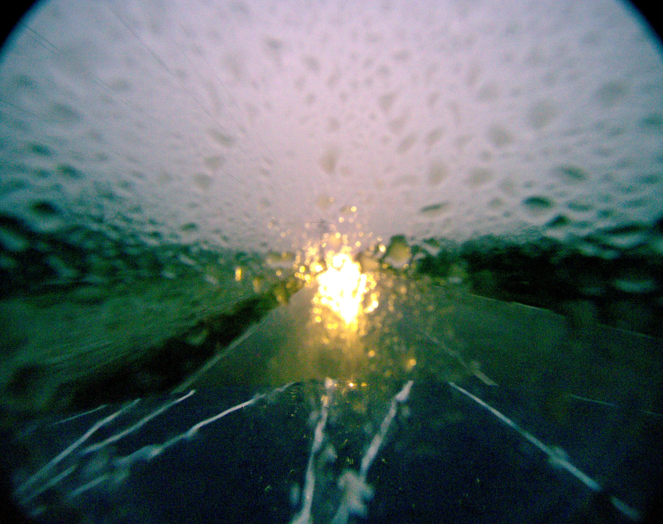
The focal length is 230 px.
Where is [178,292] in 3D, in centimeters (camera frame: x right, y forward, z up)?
(-2530, 3816, -448)

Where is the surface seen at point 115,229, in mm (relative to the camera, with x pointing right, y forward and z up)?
(-51164, 54963, 8227)

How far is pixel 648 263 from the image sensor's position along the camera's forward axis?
12.8 meters

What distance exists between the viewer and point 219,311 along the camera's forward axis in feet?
73.3

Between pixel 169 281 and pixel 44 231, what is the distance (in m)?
22.7

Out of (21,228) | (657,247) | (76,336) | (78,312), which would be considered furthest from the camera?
(21,228)

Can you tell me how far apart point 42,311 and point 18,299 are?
14514 mm

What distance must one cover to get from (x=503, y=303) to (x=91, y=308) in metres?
36.4

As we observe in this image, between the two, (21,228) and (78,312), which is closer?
(78,312)

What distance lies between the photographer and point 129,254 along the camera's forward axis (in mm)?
58140

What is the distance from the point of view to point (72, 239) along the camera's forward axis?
51569 millimetres

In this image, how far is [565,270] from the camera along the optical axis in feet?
55.8

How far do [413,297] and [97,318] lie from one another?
86.6 ft

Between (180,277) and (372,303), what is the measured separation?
7586cm

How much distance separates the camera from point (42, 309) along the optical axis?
81.4 feet

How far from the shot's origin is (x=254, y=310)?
8.21 m

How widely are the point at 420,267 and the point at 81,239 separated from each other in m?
69.8

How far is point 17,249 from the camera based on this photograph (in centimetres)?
3633

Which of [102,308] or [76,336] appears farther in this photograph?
[102,308]

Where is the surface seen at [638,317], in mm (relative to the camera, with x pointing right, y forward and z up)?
(10125, 7701, -1750)

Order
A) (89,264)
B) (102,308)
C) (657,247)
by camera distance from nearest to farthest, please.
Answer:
(657,247) < (102,308) < (89,264)

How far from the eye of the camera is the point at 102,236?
54576 mm

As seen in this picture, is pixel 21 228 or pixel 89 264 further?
pixel 89 264
